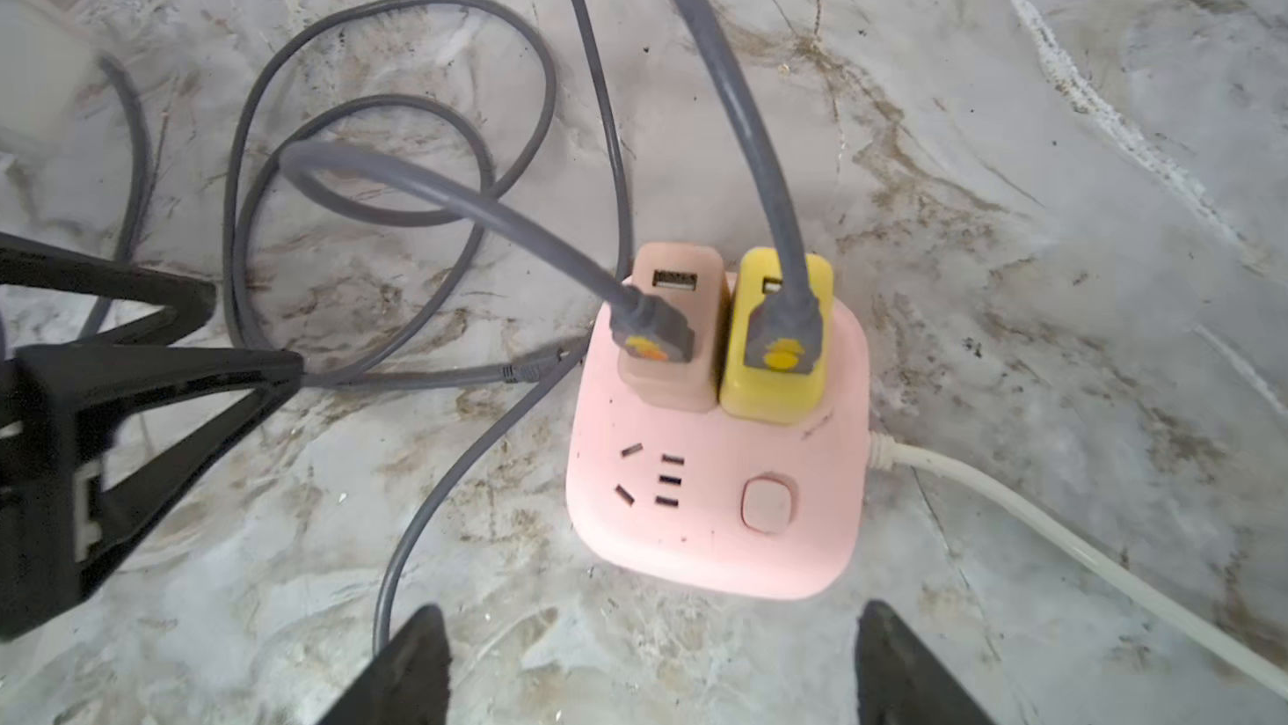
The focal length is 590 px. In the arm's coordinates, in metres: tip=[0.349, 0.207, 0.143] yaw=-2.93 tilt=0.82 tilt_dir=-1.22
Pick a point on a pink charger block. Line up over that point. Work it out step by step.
Pink charger block: pixel (715, 501)
Spot straight below the gripper: (699, 583)
Offset right in the image ≈ 0.006 m
Offset up in the image ≈ 0.022 m
Image right, in the arm's axes = (cos(yaw), sin(yaw)) = (cos(-2.93), sin(-2.93)) = (-0.978, -0.210)
Image up, in the arm's axes = (-sin(yaw), cos(yaw)) = (0.210, -0.978)
Move = offset right · image right + offset up · image up = 0.006 · (-0.978, -0.210) + 0.022 · (0.210, -0.978) = (-0.001, -0.023) m
New position = tip + move = (0.349, 0.207) + (-0.001, -0.023) = (0.348, 0.184) m
Distance to move = √((-0.001)² + (-0.023)²) = 0.023 m
Lined up before the move (within 0.02 m)? 0.023 ≥ 0.02, so no
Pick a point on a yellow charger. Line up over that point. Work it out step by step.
Yellow charger: pixel (774, 395)
Spot straight below the gripper: (699, 583)
Offset right in the image ≈ 0.023 m
Offset up in the image ≈ 0.046 m
Image right, in the arm's axes = (cos(yaw), sin(yaw)) = (cos(-2.93), sin(-2.93)) = (-0.978, -0.210)
Image up, in the arm's axes = (-sin(yaw), cos(yaw)) = (0.210, -0.978)
Move = offset right · image right + offset up · image up = 0.023 · (-0.978, -0.210) + 0.046 · (0.210, -0.978) = (-0.013, -0.050) m
New position = tip + move = (0.349, 0.207) + (-0.013, -0.050) = (0.336, 0.157) m
Distance to move = √((-0.013)² + (-0.050)²) = 0.052 m
Lined up before the move (within 0.02 m)? 0.052 ≥ 0.02, so no
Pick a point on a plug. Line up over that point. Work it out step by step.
Plug: pixel (680, 270)
Spot straight below the gripper: (699, 583)
Offset right in the image ≈ -0.001 m
Offset up in the image ≈ 0.078 m
Image right, in the arm's axes = (cos(yaw), sin(yaw)) = (cos(-2.93), sin(-2.93)) = (-0.978, -0.210)
Image up, in the arm's axes = (-sin(yaw), cos(yaw)) = (0.210, -0.978)
Move = offset right · image right + offset up · image up = -0.001 · (-0.978, -0.210) + 0.078 · (0.210, -0.978) = (0.017, -0.076) m
New position = tip + move = (0.349, 0.207) + (0.017, -0.076) = (0.366, 0.131) m
Distance to move = √(0.017² + (-0.076)²) = 0.078 m
Lined up before the move (within 0.02 m)? 0.078 ≥ 0.02, so no
